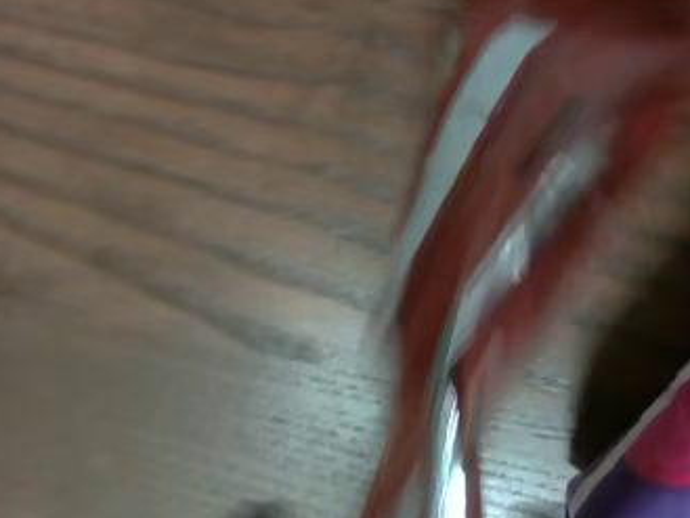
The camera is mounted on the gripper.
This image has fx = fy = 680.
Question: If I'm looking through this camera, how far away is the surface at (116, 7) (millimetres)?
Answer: Approx. 173 millimeters

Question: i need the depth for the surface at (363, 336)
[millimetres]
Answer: Approx. 175 millimeters

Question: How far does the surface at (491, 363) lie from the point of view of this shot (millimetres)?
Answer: Approx. 168 millimeters

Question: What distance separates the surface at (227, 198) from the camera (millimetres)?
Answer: Approx. 176 millimeters

